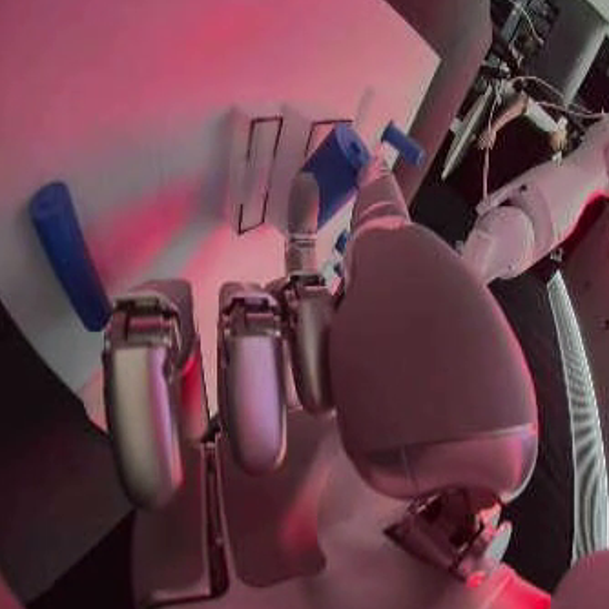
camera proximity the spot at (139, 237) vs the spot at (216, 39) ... the spot at (216, 39)
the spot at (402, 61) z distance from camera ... 16cm
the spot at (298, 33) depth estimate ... 9cm
